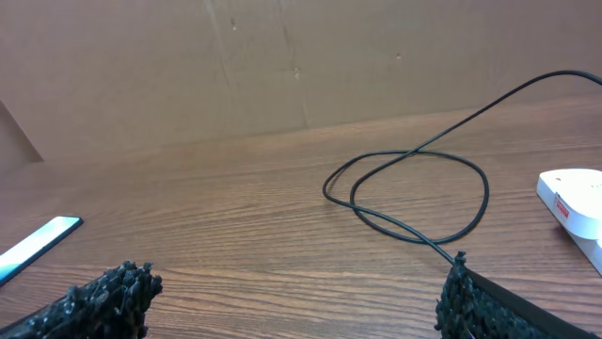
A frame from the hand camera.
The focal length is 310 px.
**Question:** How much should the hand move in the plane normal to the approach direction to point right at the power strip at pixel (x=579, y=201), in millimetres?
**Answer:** 241 mm to the right, 62 mm down.

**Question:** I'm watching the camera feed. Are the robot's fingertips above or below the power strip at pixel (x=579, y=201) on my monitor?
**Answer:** Below.

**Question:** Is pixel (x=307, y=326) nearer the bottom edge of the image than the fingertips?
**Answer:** Yes.

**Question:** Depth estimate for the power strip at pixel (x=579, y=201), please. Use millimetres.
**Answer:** 260 mm.

